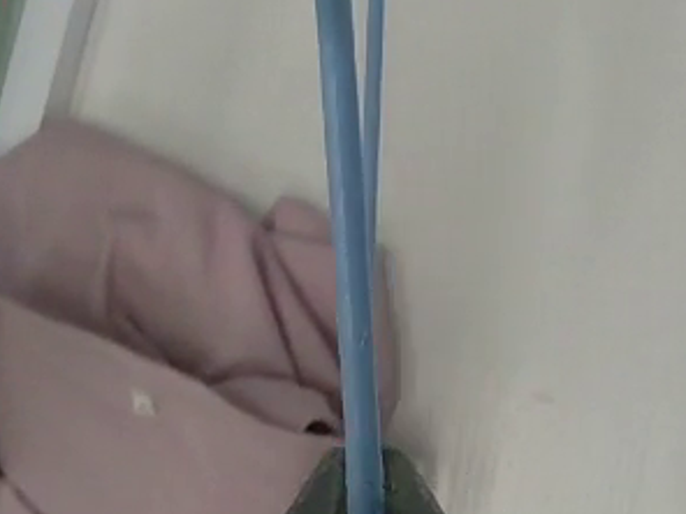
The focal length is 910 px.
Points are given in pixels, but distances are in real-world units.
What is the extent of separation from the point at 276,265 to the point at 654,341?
18.0 cm

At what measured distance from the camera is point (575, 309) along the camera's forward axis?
1.358 feet

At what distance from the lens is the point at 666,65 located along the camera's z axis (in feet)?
1.387

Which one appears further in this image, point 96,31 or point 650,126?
point 96,31

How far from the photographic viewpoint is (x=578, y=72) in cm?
43.5

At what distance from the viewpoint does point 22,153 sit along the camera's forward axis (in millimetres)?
493

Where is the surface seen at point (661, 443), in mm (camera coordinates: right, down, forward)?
(142, 83, 391)

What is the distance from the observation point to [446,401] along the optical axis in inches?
16.70

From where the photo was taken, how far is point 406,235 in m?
0.446

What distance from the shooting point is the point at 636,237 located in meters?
0.412

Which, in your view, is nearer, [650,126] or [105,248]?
[650,126]

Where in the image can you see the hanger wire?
(334, 121)

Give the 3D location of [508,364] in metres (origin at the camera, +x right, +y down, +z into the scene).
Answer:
(0.078, 0.051, 0.419)

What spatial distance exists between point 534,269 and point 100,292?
21.3cm

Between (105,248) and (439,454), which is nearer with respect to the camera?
(439,454)

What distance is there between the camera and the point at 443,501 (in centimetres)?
41.6

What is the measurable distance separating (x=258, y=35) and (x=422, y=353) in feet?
0.630

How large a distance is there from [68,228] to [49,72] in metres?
0.095
